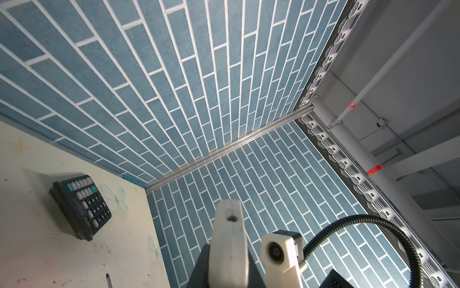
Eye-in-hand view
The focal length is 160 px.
Operator: Would you mind estimating how wide the black calculator is?
Robot: 10cm
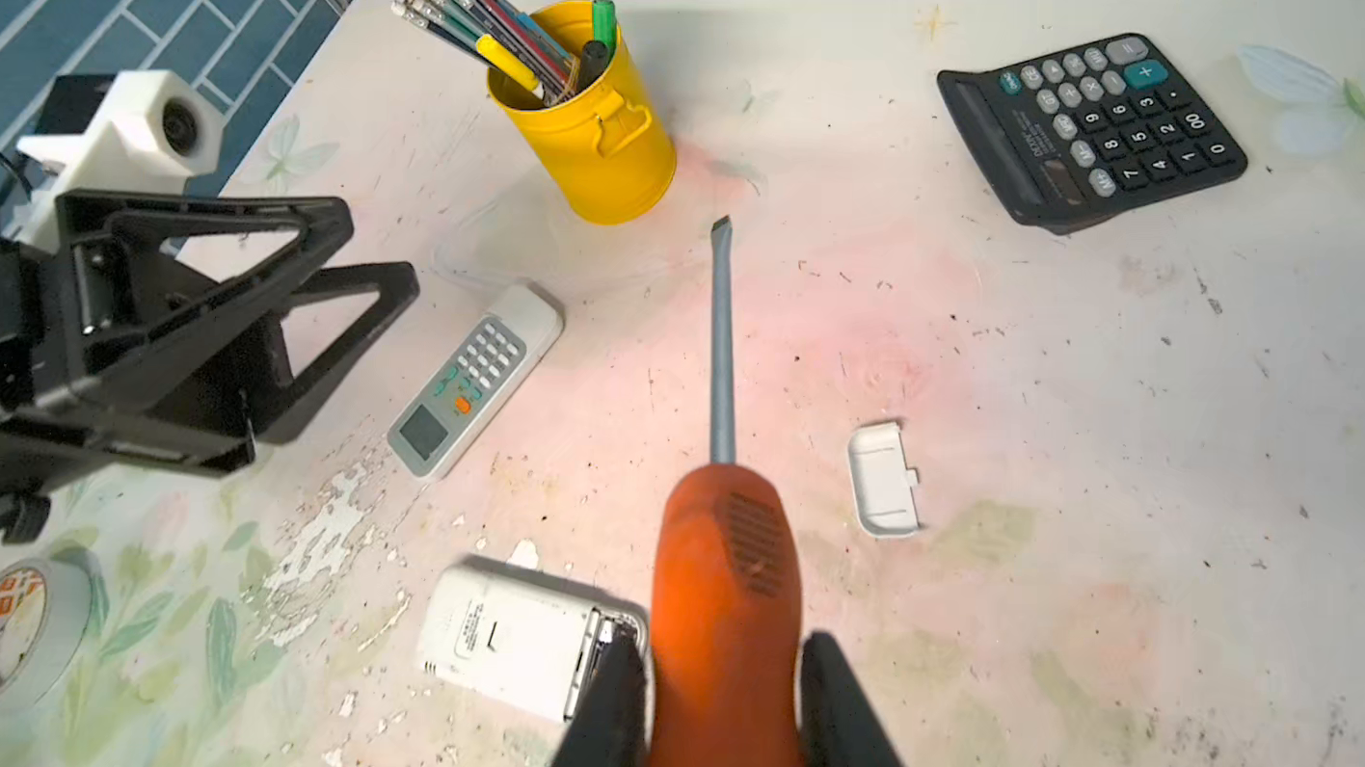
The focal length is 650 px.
Operator: Would you mind estimating how wide the calculator at pixel 1093,133 is?
Robot: 14cm
